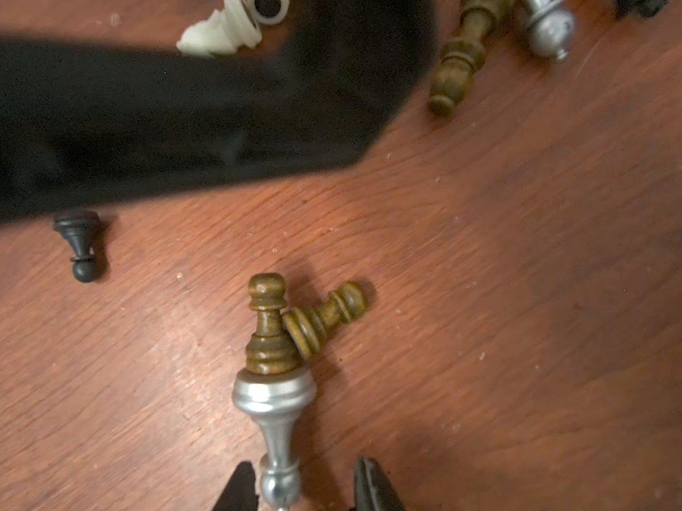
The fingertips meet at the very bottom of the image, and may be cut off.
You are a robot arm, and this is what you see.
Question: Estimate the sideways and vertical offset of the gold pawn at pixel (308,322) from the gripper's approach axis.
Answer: 0.003 m to the left and 0.027 m up

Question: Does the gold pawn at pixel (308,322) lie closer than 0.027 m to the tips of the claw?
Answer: nope

